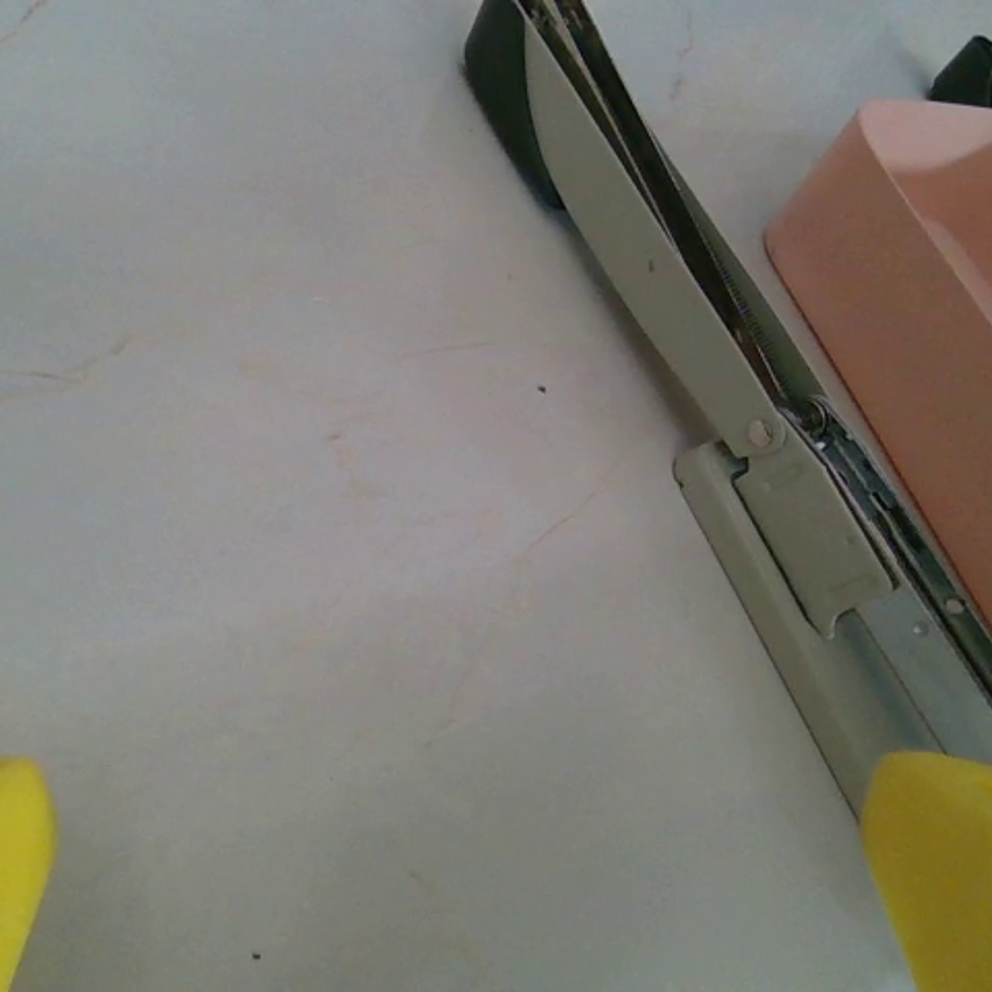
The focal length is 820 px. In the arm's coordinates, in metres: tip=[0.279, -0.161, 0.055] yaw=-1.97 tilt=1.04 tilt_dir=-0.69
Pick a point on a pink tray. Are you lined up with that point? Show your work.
Pink tray: pixel (949, 352)
Going straight down, the gripper lands at: (346, 840)
Offset right in the picture ≈ 0.143 m
Offset up in the picture ≈ 0.118 m
Picture right, in the arm's axes = (cos(yaw), sin(yaw)) = (cos(-1.97), sin(-1.97)) = (-0.389, -0.921)
Picture up, in the arm's axes = (-sin(yaw), cos(yaw)) = (0.921, -0.389)
Move = offset right * picture right + offset up * picture up = 0.143 * (-0.389, -0.921) + 0.118 * (0.921, -0.389) = (0.053, -0.178) m
Goal = tip + move = (0.279, -0.161) + (0.053, -0.178) = (0.332, -0.339) m
Distance to move = sqrt(0.053^2 + (-0.178)^2) = 0.186 m
Lined up (within 0.02 m)? 0.186 >= 0.02, so no
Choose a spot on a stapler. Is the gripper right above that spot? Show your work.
Stapler: pixel (691, 333)
Going straight down, the gripper lands at: (346, 840)
Offset right in the picture ≈ 0.069 m
Offset up in the picture ≈ 0.107 m
Picture right, in the arm's axes = (cos(yaw), sin(yaw)) = (cos(-1.97), sin(-1.97)) = (-0.389, -0.921)
Picture up, in the arm's axes = (-sin(yaw), cos(yaw)) = (0.921, -0.389)
Move = offset right * picture right + offset up * picture up = 0.069 * (-0.389, -0.921) + 0.107 * (0.921, -0.389) = (0.072, -0.105) m
Goal = tip + move = (0.279, -0.161) + (0.072, -0.105) = (0.351, -0.266) m
Distance to move = sqrt(0.072^2 + (-0.105)^2) = 0.127 m
Lined up (within 0.02 m)? 0.127 >= 0.02, so no
